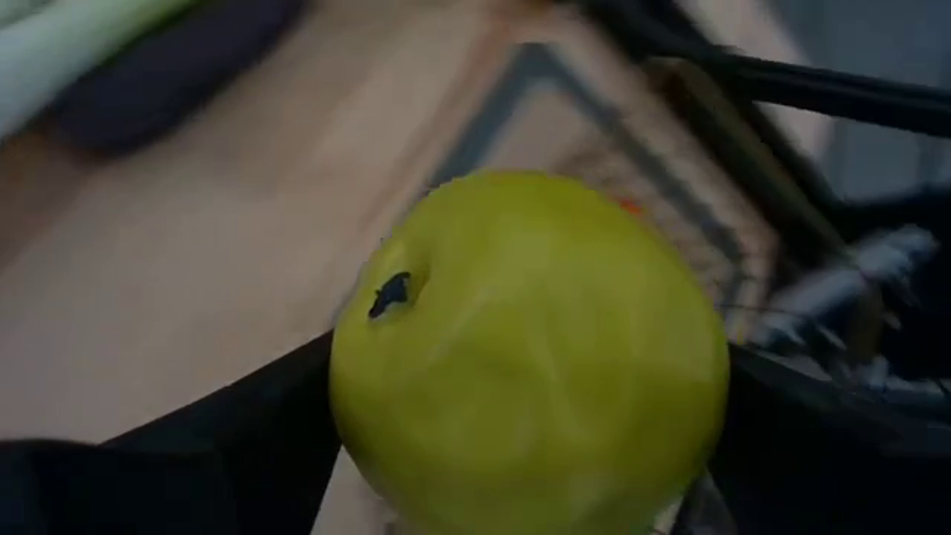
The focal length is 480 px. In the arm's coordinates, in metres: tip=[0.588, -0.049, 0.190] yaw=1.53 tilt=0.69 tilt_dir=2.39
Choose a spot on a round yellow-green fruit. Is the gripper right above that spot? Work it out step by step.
Round yellow-green fruit: at (529, 349)
Going straight down, the gripper lands at: (523, 355)
Gap right in the image ≈ -0.019 m
Gap up in the image ≈ 0.001 m
Image right, in the arm's axes = (cos(yaw), sin(yaw)) = (cos(1.53), sin(1.53)) = (0.041, 0.999)
Image up, in the arm's axes = (-sin(yaw), cos(yaw)) = (-0.999, 0.041)
Move = gap right · image right + gap up · image up = -0.019 · (0.041, 0.999) + 0.001 · (-0.999, 0.041) = (-0.002, -0.019) m
New position = tip + move = (0.588, -0.049) + (-0.002, -0.019) = (0.586, -0.068) m
Length of the move = √((-0.002)² + (-0.019)²) = 0.019 m
Lined up (within 0.02 m)? 0.019 < 0.02, so yes
